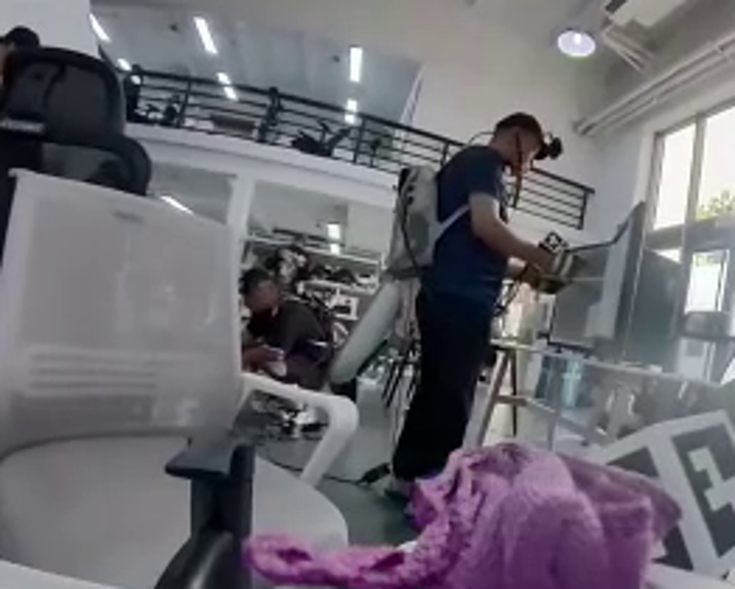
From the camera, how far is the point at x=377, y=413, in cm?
326.0

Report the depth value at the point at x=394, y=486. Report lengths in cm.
168.1

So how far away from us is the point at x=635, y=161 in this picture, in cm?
527.9

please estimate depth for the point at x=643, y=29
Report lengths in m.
4.606

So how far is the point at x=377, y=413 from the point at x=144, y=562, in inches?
114.6

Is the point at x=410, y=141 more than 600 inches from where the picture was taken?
No.

